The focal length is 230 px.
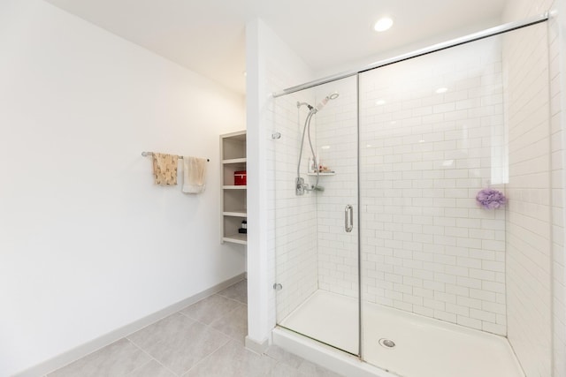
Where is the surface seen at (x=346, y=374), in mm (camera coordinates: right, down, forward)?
(420, 1238, 1506)

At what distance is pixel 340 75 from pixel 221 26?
1.05 metres

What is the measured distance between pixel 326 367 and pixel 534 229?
1547 mm

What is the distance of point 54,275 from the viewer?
5.18 ft

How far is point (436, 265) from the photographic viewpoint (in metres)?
1.99

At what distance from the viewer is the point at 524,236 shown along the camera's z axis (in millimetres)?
1433

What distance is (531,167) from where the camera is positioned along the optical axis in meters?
1.32

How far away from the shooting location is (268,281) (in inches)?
72.1

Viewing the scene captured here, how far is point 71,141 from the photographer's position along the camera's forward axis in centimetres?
166

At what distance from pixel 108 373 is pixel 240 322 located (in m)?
0.96

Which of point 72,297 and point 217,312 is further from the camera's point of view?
point 217,312

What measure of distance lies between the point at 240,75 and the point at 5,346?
9.37 ft

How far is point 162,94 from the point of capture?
2.23m

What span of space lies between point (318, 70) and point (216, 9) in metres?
1.29

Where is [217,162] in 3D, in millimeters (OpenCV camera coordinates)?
(-807, -325, 2779)

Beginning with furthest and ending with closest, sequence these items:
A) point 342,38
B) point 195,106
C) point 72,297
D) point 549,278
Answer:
point 195,106 > point 342,38 > point 72,297 > point 549,278

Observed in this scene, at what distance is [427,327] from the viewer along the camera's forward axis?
1957 millimetres

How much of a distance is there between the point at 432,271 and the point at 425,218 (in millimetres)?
470

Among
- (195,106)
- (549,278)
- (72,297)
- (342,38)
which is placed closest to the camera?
(549,278)

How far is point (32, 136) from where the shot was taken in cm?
150

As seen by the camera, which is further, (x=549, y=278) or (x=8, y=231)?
(x=8, y=231)

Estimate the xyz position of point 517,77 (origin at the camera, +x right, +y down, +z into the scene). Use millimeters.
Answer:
(1557, -739, 1505)

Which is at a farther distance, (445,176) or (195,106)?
(195,106)
